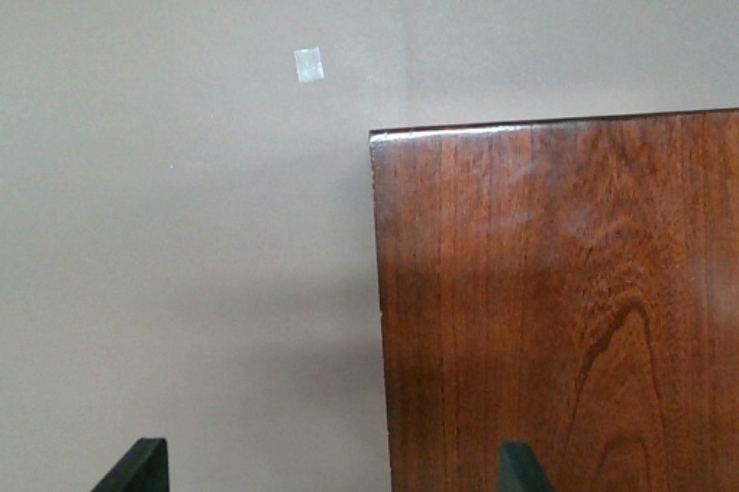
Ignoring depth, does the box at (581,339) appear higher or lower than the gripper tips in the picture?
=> Higher.
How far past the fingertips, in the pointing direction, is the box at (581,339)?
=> About 0.19 m.
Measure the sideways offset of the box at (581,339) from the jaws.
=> 0.14 m to the right.
